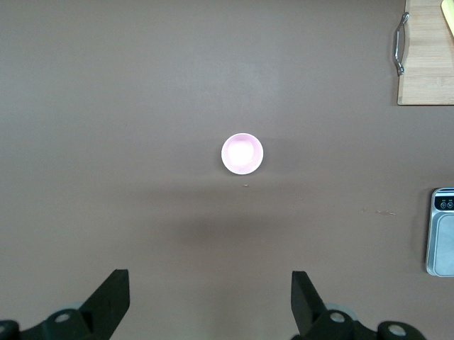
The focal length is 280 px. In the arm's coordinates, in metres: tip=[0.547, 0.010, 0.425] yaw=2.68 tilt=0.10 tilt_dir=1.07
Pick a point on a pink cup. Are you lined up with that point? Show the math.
Pink cup: at (242, 153)
Going straight down, the gripper lands at: (224, 166)
Offset right in the image ≈ 0.038 m
Offset up in the image ≈ 0.023 m
Image right, in the arm's axes = (cos(yaw), sin(yaw)) = (cos(2.68), sin(2.68)) = (-0.895, 0.445)
Image up, in the arm's axes = (-sin(yaw), cos(yaw)) = (-0.445, -0.895)
Move = offset right × image right + offset up × image up = 0.038 × (-0.895, 0.445) + 0.023 × (-0.445, -0.895) = (-0.044, -0.004) m
Goal = tip + move = (0.547, 0.010) + (-0.044, -0.004) = (0.503, 0.006) m
Length of the move = √((-0.044)² + (-0.004)²) = 0.044 m
Lined up (within 0.02 m)? 0.044 ≥ 0.02, so no
